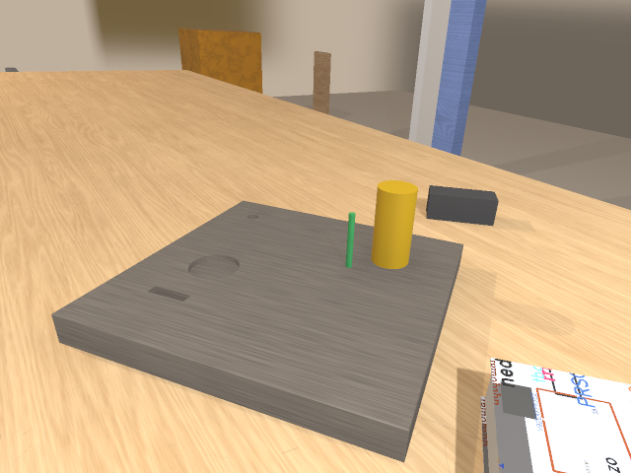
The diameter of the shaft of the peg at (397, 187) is 27 mm.
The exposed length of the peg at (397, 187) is 54 mm.
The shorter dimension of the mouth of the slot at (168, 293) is 7 mm.
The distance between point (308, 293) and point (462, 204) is 214 mm.
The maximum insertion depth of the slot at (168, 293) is 5 mm.
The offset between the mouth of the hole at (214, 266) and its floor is 4 mm.
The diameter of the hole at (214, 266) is 33 mm.
